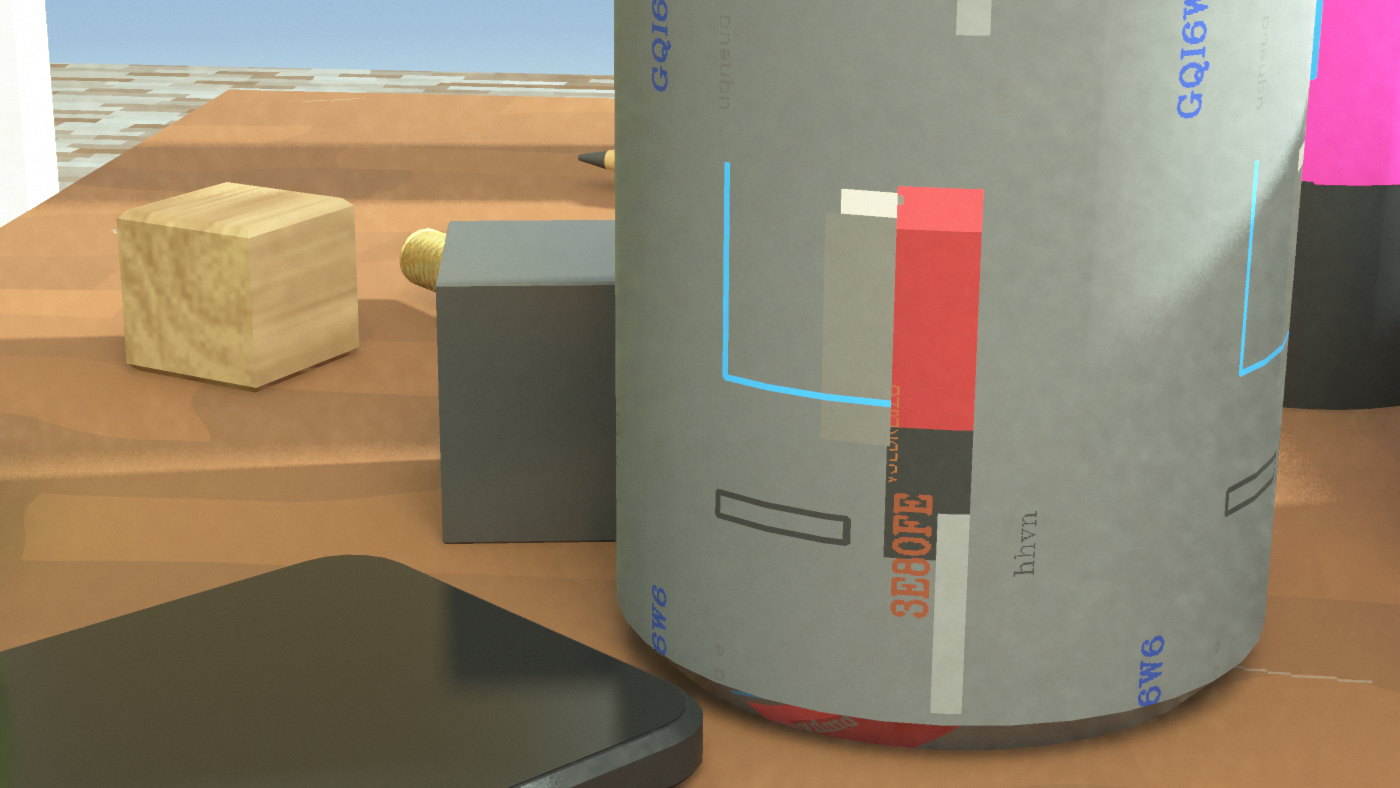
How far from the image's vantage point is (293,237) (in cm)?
42.0

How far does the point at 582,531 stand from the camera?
348 mm

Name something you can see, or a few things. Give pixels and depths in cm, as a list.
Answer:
- cube (238, 285): 41.3 cm

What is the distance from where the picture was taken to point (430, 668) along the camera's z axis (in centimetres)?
28.5

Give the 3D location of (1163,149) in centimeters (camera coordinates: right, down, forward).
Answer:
(5.1, -2.7, 26.0)

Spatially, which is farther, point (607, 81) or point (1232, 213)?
point (607, 81)

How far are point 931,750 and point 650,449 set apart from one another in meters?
0.05

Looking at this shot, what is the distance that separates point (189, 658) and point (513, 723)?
0.146ft

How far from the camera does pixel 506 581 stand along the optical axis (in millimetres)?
334

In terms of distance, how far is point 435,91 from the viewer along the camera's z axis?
4.62 meters

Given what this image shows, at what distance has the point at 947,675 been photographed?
0.27 m

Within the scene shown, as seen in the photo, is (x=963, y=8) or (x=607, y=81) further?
(x=607, y=81)

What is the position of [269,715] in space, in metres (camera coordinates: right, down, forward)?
(-0.050, 0.037, 0.272)

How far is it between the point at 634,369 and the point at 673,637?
0.110ft

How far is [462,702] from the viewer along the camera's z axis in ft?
0.91

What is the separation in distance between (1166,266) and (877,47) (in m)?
0.04

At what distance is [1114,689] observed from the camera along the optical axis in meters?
0.28

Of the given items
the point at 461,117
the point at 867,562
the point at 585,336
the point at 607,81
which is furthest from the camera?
the point at 607,81
